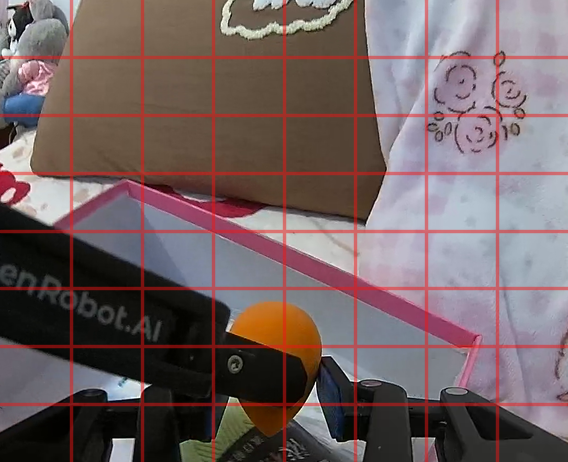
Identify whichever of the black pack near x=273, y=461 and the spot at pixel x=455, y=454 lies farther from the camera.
the black pack near x=273, y=461
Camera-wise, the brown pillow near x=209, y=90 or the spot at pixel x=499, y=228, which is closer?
the spot at pixel x=499, y=228
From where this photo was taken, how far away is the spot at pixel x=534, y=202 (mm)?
210 mm
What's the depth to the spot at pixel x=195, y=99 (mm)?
393 mm
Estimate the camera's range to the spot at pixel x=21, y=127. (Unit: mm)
895 mm
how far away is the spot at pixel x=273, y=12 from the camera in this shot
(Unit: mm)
338 mm
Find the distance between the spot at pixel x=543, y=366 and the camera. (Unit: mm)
200 mm
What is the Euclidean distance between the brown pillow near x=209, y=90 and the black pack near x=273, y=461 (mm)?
352 mm
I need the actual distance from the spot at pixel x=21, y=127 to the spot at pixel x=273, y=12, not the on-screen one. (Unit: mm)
920 mm
